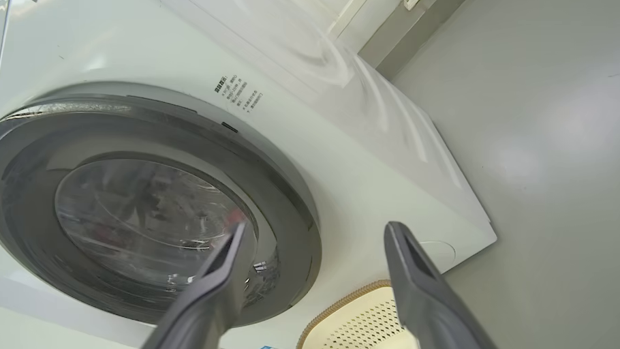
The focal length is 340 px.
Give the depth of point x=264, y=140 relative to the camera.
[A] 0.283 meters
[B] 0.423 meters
B

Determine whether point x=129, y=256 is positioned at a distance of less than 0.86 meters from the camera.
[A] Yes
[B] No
A

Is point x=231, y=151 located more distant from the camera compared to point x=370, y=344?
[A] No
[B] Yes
A

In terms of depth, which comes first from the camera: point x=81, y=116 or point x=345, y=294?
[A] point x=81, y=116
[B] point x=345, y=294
A

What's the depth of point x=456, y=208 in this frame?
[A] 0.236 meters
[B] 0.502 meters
B

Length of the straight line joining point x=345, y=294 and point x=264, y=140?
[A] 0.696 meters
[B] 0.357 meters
B

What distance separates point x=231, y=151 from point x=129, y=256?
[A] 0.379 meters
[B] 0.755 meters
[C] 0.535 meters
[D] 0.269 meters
A

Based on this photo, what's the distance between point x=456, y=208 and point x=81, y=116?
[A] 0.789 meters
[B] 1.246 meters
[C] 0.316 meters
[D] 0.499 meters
D

